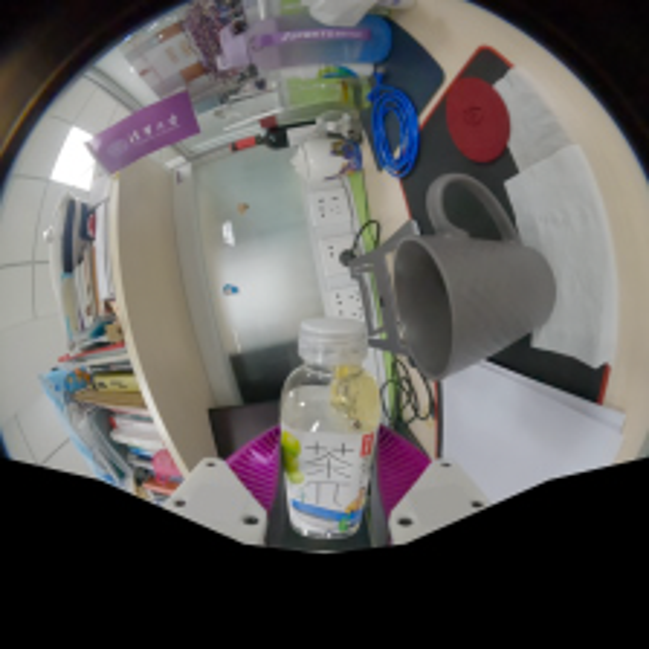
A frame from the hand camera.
1. From the camera's point of view, which is nearer: the grey cup located at [470, 291] or the spot at [233, 201]?
Options: the grey cup located at [470, 291] | the spot at [233, 201]
the grey cup located at [470, 291]
2. The spot at [456, 155] — depth?
Options: 18.1 cm | 9.7 cm
18.1 cm
3. How far back from the spot at [181, 430] is the spot at [201, 398] along the optical axis?
Options: 12.1 cm | 6.3 cm
12.1 cm
4. Can you tell how far the spot at [143, 430] is from the camera?
Options: 40.9 cm | 86.8 cm | 19.2 cm
40.9 cm
5. Is the spot at [366, 207] nearer to the point the photo was taken from than the spot at [433, 386]?
Options: No | Yes
No
6. Roughly how far is the grey cup located at [470, 291] from the spot at [143, 430] in the actual scene?
Options: 229.1 cm | 31.9 cm | 61.5 cm | 118.7 cm
61.5 cm
7. How far from the spot at [456, 155] is the spot at [201, 398]?
Options: 148.8 cm | 97.3 cm | 63.6 cm
63.6 cm
